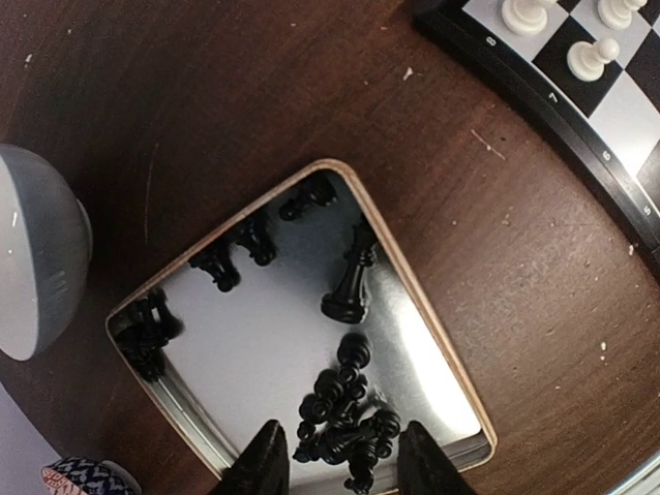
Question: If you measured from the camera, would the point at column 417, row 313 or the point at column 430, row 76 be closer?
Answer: point at column 430, row 76

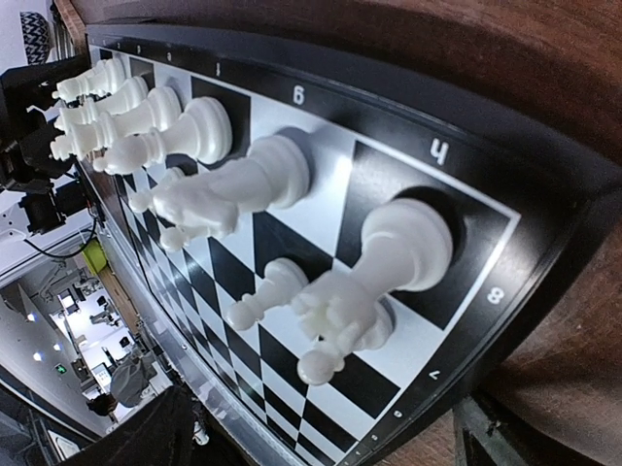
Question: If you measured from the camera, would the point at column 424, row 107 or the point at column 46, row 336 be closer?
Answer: point at column 424, row 107

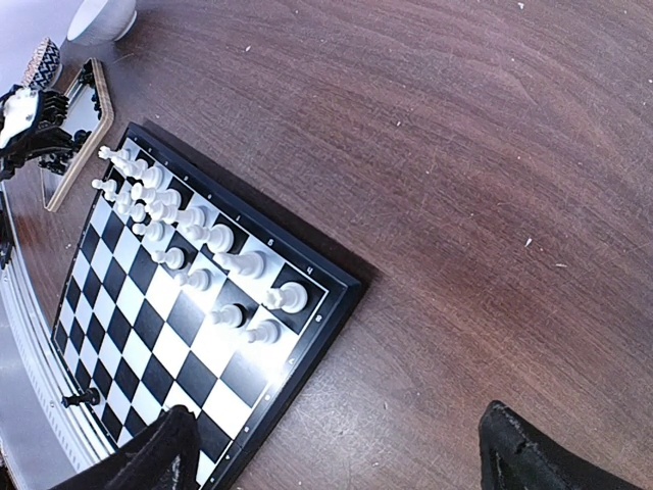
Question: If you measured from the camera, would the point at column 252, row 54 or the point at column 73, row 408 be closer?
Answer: point at column 252, row 54

